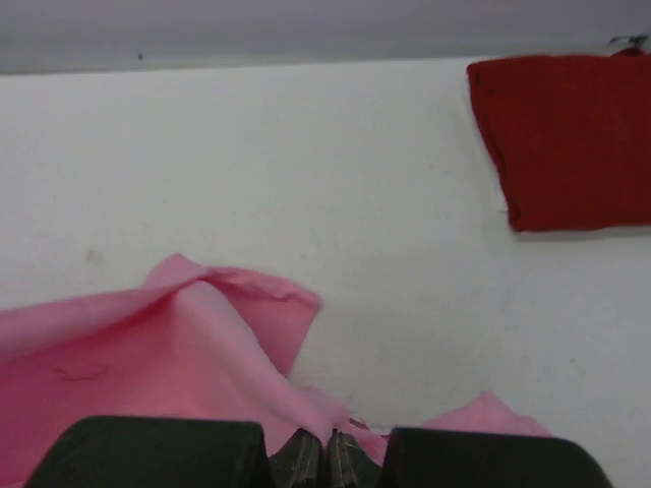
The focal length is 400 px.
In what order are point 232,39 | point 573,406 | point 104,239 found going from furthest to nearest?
point 232,39
point 104,239
point 573,406

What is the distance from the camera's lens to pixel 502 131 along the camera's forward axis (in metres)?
0.377

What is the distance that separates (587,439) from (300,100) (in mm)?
396

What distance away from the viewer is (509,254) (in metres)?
0.354

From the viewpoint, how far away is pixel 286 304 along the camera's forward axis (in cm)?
33.9

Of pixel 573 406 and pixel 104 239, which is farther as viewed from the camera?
pixel 104 239

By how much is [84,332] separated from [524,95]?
447 millimetres

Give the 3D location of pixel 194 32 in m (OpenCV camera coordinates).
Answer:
(-0.155, -0.253, 0.477)

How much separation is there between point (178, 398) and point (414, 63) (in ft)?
1.352

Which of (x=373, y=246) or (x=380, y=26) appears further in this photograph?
(x=380, y=26)

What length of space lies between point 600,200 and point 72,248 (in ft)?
1.548

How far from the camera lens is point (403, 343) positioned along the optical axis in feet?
1.069

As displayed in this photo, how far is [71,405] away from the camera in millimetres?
313

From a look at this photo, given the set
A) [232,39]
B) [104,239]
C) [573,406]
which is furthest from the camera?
[232,39]

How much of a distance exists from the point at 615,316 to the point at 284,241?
289mm

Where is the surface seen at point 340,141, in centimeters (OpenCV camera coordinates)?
(1.7, -10.2, 40.6)

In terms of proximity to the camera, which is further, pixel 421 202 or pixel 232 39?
pixel 232 39

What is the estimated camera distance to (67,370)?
32.2 centimetres

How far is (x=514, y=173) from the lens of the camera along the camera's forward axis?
0.361 metres

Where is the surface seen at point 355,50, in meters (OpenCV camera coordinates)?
(0.037, -0.222, 0.459)

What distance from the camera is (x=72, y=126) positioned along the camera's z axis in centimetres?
42.2

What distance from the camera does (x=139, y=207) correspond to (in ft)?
1.247

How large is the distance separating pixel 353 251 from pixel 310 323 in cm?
7.4
